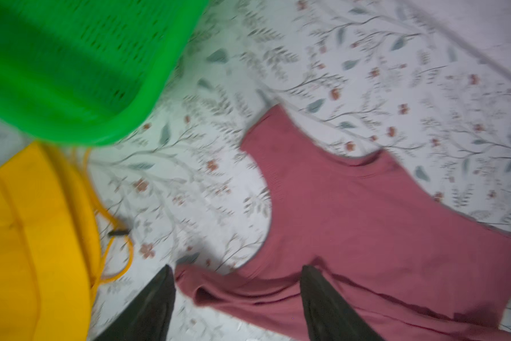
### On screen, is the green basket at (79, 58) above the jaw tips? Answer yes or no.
Yes.

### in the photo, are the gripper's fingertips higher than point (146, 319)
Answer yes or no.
Yes.

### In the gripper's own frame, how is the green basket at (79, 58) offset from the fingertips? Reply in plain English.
Measured from the fingertips in the tool frame, the green basket at (79, 58) lies 18.1 cm to the left, 9.4 cm up and 19.0 cm forward.

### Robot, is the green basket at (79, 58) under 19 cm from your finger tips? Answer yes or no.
No

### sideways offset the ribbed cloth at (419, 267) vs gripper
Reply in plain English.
Lining my fingers up with the ribbed cloth at (419, 267) takes a sideways move of 28.0 cm to the right.

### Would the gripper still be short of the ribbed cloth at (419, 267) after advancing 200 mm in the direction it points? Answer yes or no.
No

